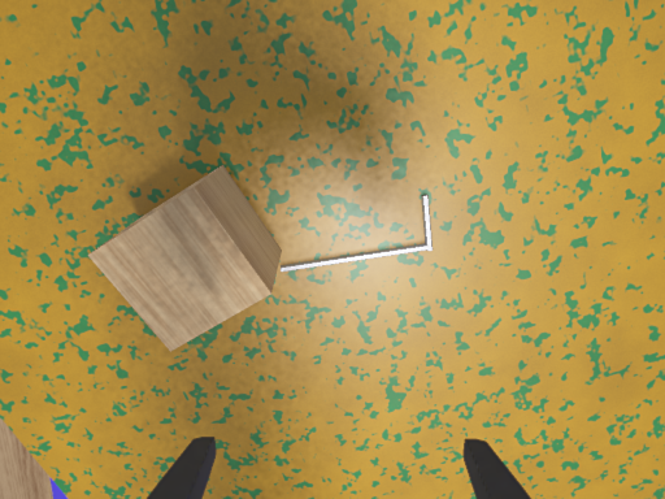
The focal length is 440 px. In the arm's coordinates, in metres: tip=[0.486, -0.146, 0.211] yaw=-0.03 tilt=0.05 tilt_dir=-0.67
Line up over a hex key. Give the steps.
Hex key: at (374, 254)
Spot straight below the gripper: (330, 276)
Offset right in the picture ≈ 0.024 m
Offset up in the picture ≈ 0.014 m
Picture right, in the arm's axes = (cos(yaw), sin(yaw)) = (cos(-0.03), sin(-0.03)) = (1.000, -0.030)
Picture up, in the arm's axes = (-sin(yaw), cos(yaw)) = (0.030, 1.000)
Move = offset right · picture right + offset up · picture up = 0.024 · (1.000, -0.030) + 0.014 · (0.030, 1.000) = (0.024, 0.013) m
Target = tip + move = (0.486, -0.146) + (0.024, 0.013) = (0.510, -0.133) m
Length of the move = √(0.024² + 0.013²) = 0.027 m
Already lined up (within 0.02 m)? 0.027 ≥ 0.02, so no
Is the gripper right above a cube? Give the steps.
Cube: at (192, 260)
Spot straight below the gripper: (330, 276)
Offset right in the picture ≈ -0.057 m
Offset up in the picture ≈ 0.030 m
Picture right, in the arm's axes = (cos(yaw), sin(yaw)) = (cos(-0.03), sin(-0.03)) = (1.000, -0.030)
Picture up, in the arm's axes = (-sin(yaw), cos(yaw)) = (0.030, 1.000)
Move = offset right · picture right + offset up · picture up = -0.057 · (1.000, -0.030) + 0.030 · (0.030, 1.000) = (-0.056, 0.032) m
Target = tip + move = (0.486, -0.146) + (-0.056, 0.032) = (0.430, -0.114) m
Length of the move = √((-0.056)² + 0.032²) = 0.064 m
Lined up (within 0.02 m)? 0.064 ≥ 0.02, so no
